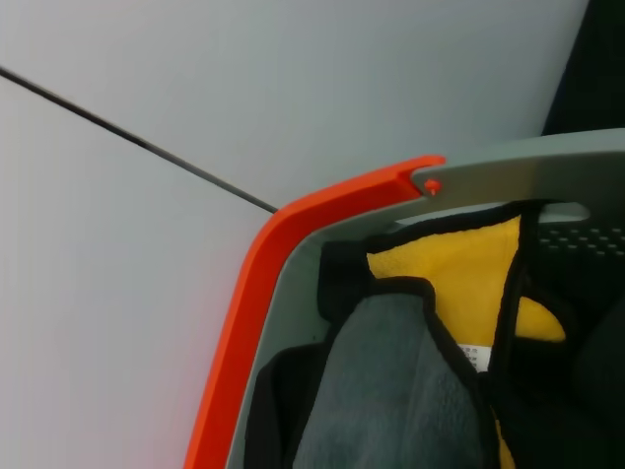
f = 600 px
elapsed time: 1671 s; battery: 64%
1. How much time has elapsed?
1671 s
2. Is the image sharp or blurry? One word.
Blurry
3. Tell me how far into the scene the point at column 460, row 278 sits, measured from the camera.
About 12.7 inches
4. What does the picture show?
A grey basket with a bright red-orange handle holds grey, yellow and black fabric items, next to a pale surface with a dark seam.
